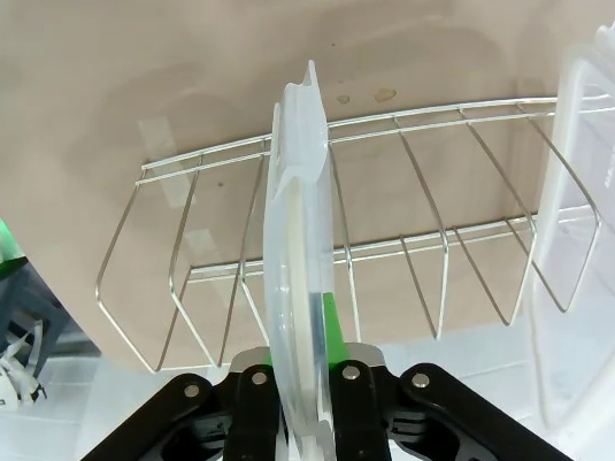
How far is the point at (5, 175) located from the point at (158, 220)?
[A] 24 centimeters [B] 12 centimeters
B
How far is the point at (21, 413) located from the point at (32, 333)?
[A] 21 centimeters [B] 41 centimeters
B
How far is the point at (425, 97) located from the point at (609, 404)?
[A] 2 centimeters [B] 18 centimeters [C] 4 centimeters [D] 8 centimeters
B
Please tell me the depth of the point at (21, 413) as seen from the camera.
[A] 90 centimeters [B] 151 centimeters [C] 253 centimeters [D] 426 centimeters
B
